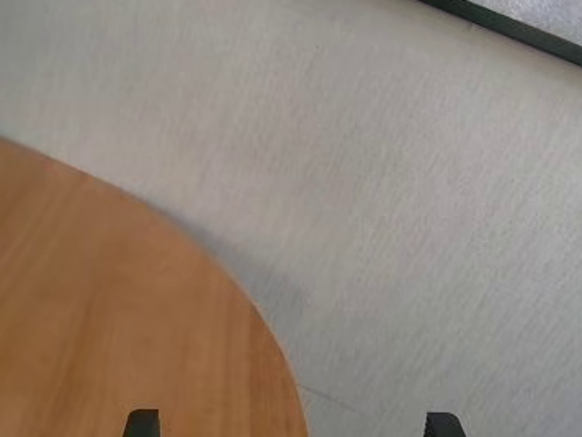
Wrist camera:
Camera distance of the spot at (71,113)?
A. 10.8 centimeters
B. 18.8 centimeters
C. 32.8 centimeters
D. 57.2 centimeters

D

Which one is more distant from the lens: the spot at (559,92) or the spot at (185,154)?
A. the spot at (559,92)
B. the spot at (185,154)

B

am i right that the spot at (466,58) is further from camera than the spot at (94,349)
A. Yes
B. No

A

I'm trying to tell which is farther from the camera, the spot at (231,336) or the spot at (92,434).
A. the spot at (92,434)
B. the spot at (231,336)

B

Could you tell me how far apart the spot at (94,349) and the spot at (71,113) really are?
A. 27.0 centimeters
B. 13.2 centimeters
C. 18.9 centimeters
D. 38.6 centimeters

A

